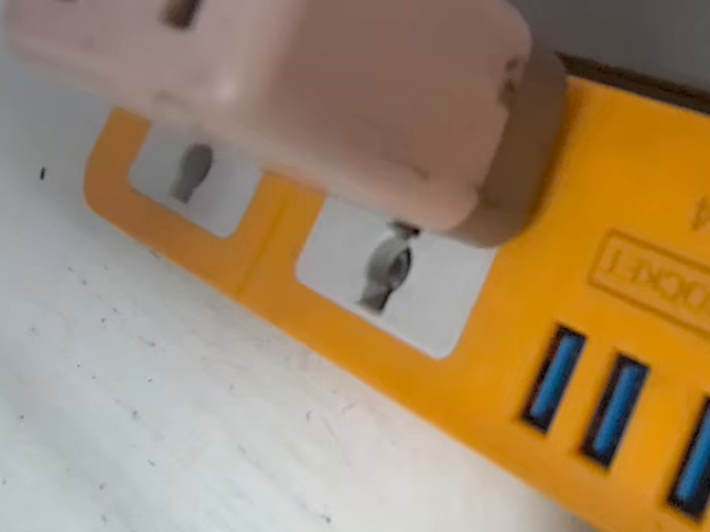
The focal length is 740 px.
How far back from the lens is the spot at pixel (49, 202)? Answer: Looks like 22.9 centimeters.
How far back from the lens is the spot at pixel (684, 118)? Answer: Looks like 9.2 centimeters.
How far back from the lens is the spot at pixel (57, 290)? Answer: Looks like 21.6 centimeters.
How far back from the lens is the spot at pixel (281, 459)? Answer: Looks like 15.5 centimeters.
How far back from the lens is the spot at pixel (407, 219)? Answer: Looks like 9.8 centimeters.
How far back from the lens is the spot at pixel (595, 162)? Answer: Looks like 9.9 centimeters.
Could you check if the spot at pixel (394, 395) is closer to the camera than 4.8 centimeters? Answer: no
